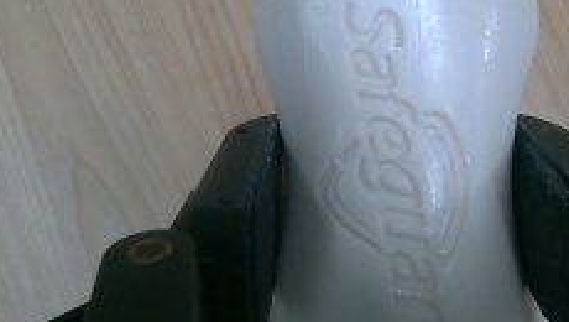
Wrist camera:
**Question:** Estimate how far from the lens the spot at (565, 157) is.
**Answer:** Around 7.6cm

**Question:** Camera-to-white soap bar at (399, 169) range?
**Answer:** Around 7.8cm

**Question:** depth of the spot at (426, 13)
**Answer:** Around 7.7cm

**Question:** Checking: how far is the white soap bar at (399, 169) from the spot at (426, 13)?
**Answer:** Around 2.4cm

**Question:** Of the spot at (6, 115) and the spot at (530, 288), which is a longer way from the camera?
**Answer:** The spot at (6, 115)

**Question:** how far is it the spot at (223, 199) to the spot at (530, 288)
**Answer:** Around 5.0cm

